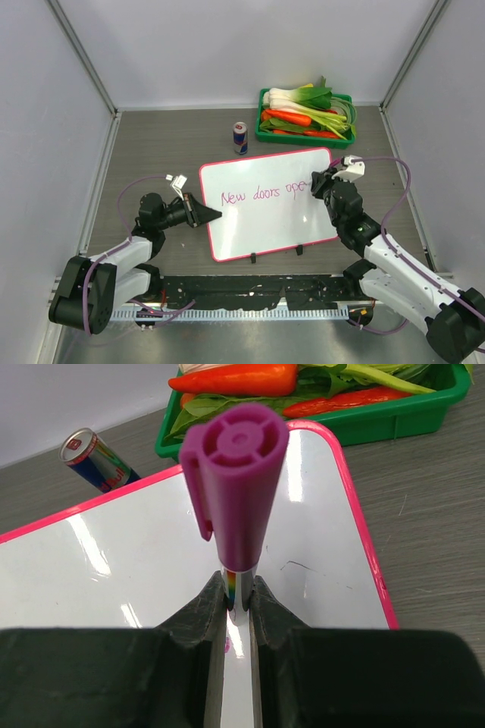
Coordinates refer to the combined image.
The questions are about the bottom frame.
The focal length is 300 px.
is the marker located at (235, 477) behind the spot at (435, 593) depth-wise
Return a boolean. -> False
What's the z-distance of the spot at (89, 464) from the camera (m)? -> 0.351 m
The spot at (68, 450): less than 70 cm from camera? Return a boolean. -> True
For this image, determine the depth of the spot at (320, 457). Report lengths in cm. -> 17.9 cm
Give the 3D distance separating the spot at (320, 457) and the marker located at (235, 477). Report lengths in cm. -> 15.0 cm
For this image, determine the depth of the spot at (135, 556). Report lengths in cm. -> 19.7 cm
